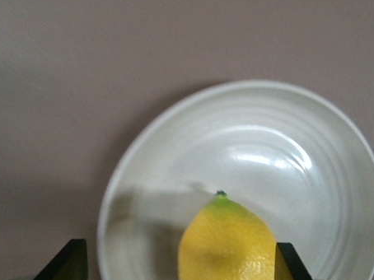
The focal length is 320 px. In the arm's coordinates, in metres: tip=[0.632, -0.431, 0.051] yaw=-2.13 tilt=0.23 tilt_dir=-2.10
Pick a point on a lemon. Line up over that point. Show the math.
Lemon: at (232, 274)
Where the gripper would land: (176, 241)
Offset right in the image ≈ 0.025 m
Offset up in the image ≈ -0.008 m
Image right, in the arm's axes = (cos(yaw), sin(yaw)) = (cos(-2.13), sin(-2.13)) = (-0.531, -0.848)
Image up, in the arm's axes = (-sin(yaw), cos(yaw)) = (0.848, -0.531)
Move = offset right · image right + offset up · image up = 0.025 · (-0.531, -0.848) + (-0.008) · (0.848, -0.531) = (-0.020, -0.017) m
Goal = tip + move = (0.632, -0.431) + (-0.020, -0.017) = (0.612, -0.448) m
Distance to move = √((-0.020)² + (-0.017)²) = 0.026 m
Lined up to begin with (within 0.02 m)? 0.026 ≥ 0.02, so no
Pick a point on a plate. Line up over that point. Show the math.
Plate: at (282, 150)
Where the gripper would land: (176, 241)
Offset right in the image ≈ 0.080 m
Offset up in the image ≈ 0.047 m
Image right, in the arm's axes = (cos(yaw), sin(yaw)) = (cos(-2.13), sin(-2.13)) = (-0.531, -0.848)
Image up, in the arm's axes = (-sin(yaw), cos(yaw)) = (0.848, -0.531)
Move = offset right · image right + offset up · image up = 0.080 · (-0.531, -0.848) + 0.047 · (0.848, -0.531) = (-0.003, -0.093) m
Goal = tip + move = (0.632, -0.431) + (-0.003, -0.093) = (0.629, -0.524) m
Distance to move = √((-0.003)² + (-0.093)²) = 0.093 m
Lined up to begin with (within 0.02 m)? 0.093 ≥ 0.02, so no
